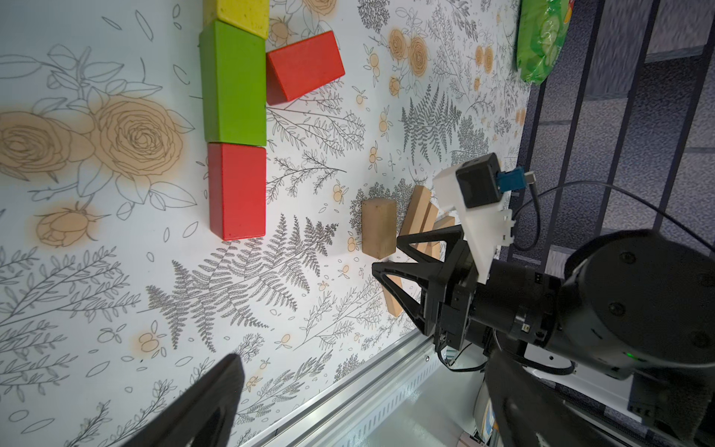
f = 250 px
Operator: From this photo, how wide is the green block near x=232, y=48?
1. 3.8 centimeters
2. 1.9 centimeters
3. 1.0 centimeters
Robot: 1
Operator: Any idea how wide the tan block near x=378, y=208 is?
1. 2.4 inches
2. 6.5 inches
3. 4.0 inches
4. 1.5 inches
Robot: 4
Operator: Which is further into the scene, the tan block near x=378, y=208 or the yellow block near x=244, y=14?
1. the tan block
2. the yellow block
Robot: 1
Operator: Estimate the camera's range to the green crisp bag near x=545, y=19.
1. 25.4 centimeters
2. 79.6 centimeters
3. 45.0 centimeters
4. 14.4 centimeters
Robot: 3
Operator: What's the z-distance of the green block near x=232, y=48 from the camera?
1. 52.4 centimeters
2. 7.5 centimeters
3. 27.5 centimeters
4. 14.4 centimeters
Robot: 4
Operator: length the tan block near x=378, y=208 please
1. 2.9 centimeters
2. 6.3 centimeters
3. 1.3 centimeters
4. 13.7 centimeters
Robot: 2
